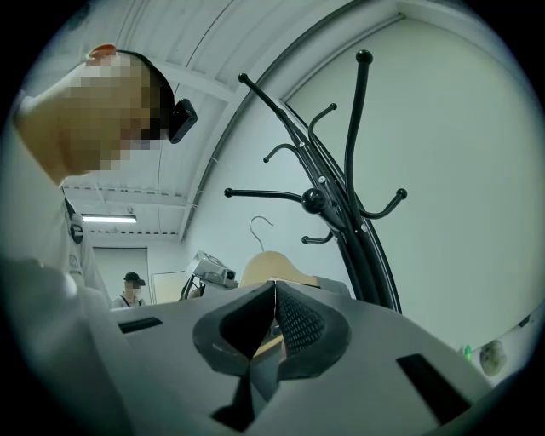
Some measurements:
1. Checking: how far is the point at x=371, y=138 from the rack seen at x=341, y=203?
~61.2 cm
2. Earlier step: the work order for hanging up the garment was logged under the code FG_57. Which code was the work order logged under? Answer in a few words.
Code FG_57
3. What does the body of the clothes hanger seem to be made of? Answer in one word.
Wood
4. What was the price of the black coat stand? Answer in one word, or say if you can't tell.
Unknown
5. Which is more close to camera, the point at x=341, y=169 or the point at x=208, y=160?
the point at x=341, y=169
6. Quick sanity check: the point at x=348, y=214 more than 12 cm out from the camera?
yes
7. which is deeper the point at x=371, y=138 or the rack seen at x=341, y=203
the point at x=371, y=138
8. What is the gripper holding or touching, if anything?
It isn't clearly holding anything, though a clothes hanger is visible just beyond its jaws.
